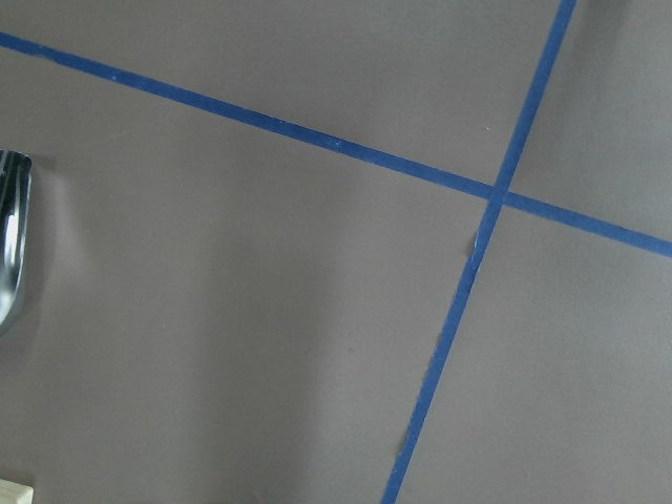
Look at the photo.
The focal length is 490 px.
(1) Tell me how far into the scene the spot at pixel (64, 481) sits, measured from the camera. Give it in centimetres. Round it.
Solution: 38 cm.
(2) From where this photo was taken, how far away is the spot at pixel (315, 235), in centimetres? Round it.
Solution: 35 cm.
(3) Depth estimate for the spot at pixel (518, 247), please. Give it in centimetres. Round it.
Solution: 34 cm.
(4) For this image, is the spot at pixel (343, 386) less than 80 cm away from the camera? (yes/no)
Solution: Yes.
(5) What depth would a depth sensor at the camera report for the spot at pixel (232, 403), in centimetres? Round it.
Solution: 36 cm.
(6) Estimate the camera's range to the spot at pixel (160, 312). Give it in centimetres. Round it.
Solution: 36 cm.
